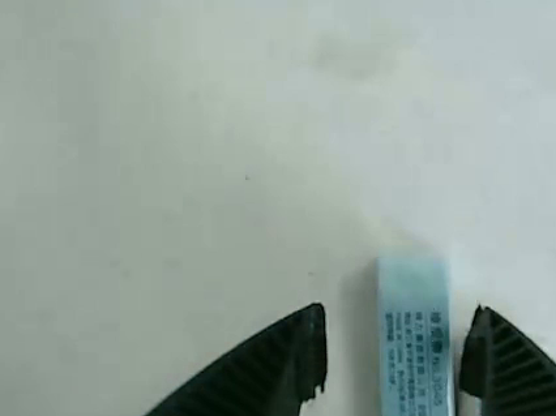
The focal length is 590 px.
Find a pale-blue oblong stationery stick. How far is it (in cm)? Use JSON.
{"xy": [413, 397], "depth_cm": 13.1}
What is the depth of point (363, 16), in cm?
14.0
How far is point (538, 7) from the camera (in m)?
0.139
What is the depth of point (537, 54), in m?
0.140
